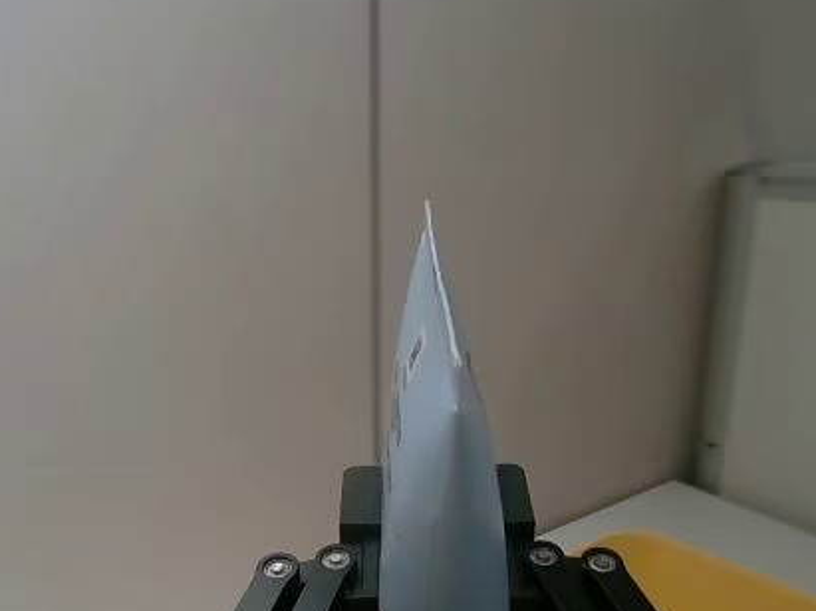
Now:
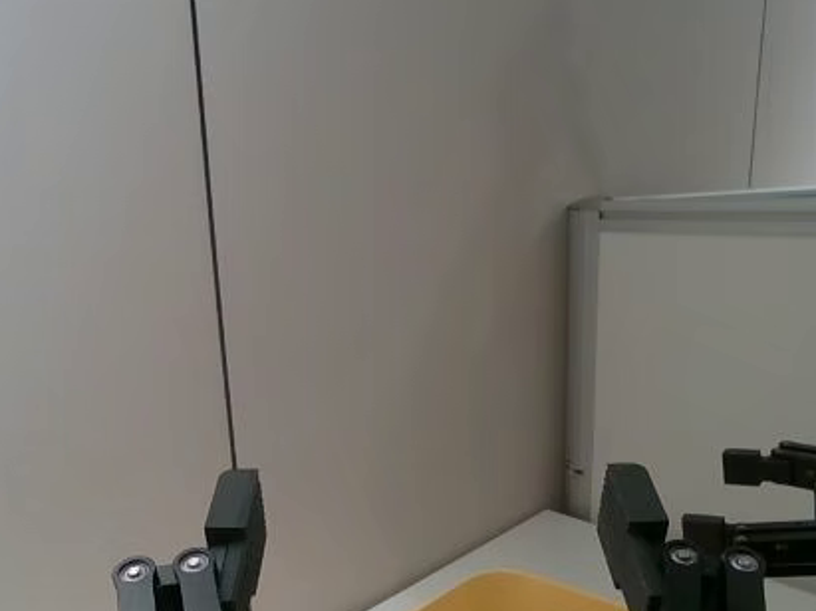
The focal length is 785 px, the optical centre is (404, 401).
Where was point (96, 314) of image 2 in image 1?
[269, 251]
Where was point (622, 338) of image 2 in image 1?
[772, 310]
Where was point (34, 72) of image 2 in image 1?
[232, 20]
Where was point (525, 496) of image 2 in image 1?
[649, 467]
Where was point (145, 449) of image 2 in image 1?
[302, 381]
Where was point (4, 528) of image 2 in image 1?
[178, 442]
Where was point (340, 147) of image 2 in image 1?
[503, 101]
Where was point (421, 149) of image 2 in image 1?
[582, 106]
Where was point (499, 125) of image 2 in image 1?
[662, 84]
